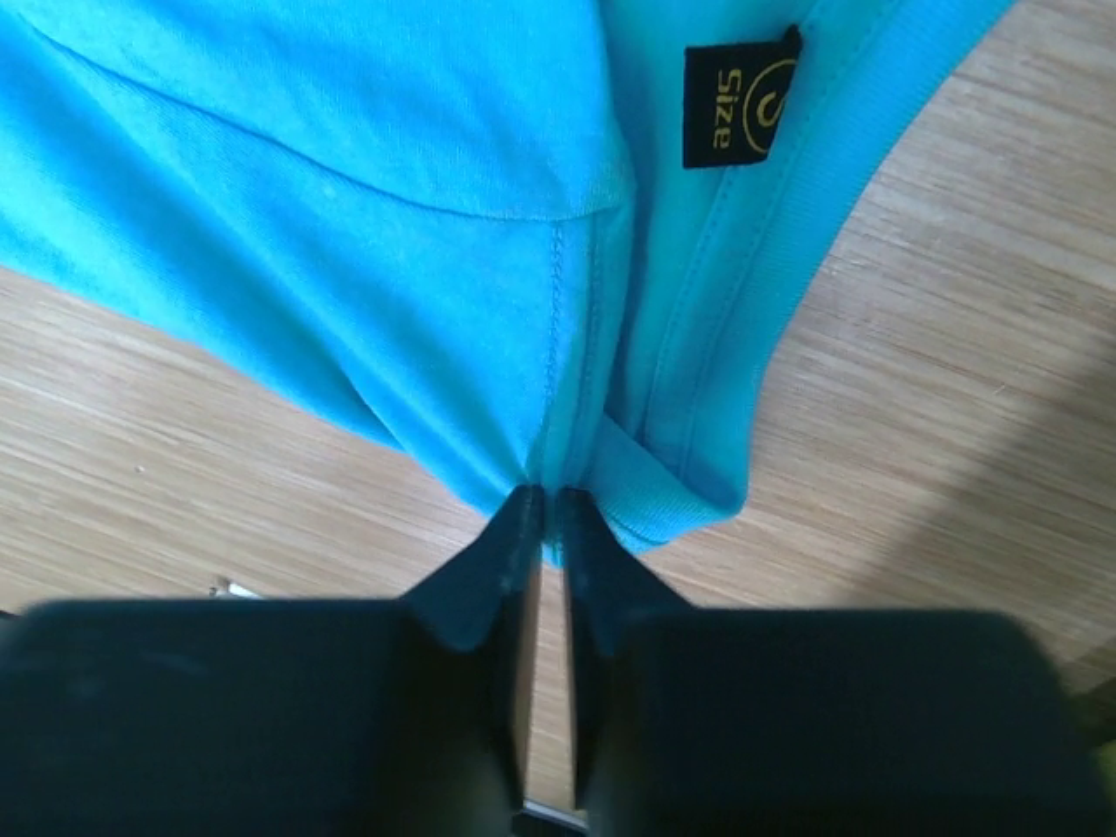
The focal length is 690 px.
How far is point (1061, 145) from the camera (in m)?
0.101
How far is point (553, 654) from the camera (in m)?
0.225
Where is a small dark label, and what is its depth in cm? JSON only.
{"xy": [738, 82], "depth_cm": 10.2}
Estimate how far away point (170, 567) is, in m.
0.243
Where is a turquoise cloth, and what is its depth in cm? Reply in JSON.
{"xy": [424, 213], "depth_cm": 12.7}
